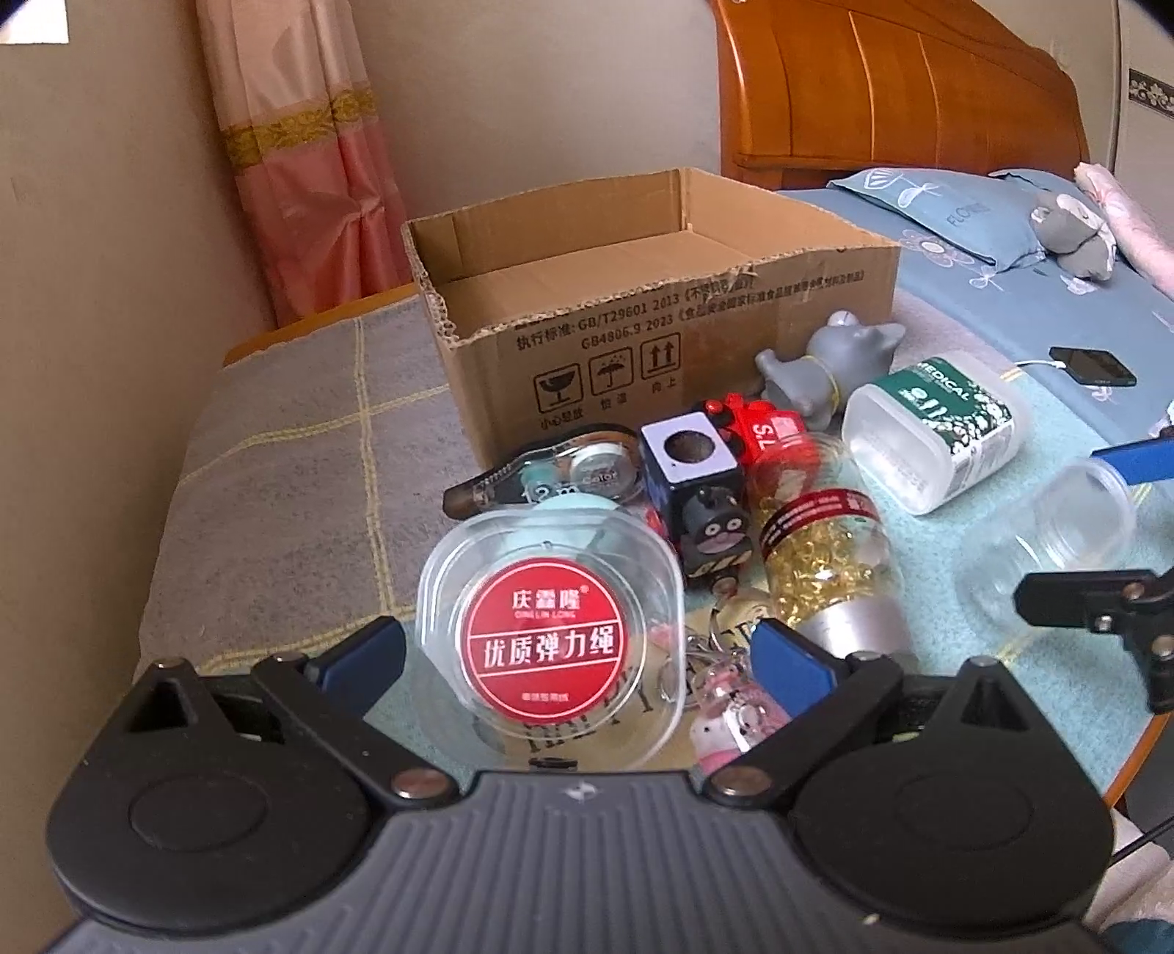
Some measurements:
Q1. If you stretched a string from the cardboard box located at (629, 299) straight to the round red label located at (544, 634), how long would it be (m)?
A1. Roughly 0.13 meters in a straight line.

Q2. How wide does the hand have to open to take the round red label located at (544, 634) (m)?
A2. Around 0.04 meters, I'd say.

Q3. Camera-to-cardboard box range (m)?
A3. Approximately 0.20 meters.

